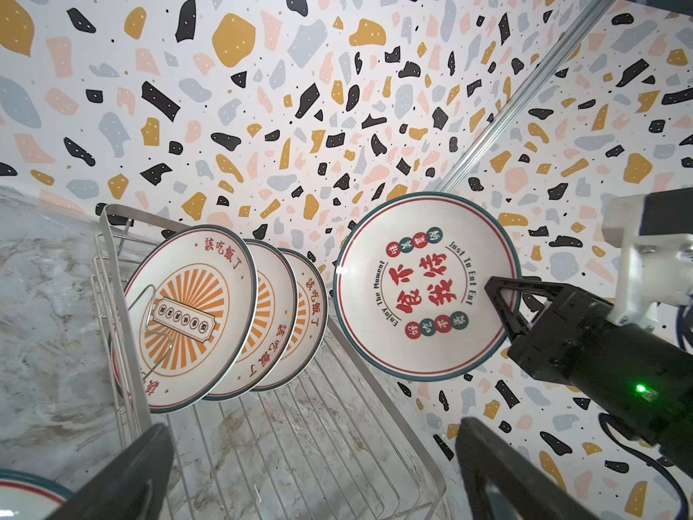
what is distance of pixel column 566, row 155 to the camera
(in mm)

Estimated at 765 mm.

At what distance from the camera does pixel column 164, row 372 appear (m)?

0.260 m from the camera.

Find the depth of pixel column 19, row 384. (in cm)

It's roughly 21.5 cm from the lens.

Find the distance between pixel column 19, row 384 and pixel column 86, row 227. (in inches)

Looks like 10.1 in.

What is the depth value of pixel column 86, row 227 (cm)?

Roughly 39.7 cm.

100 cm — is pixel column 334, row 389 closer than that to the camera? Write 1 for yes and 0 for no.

1

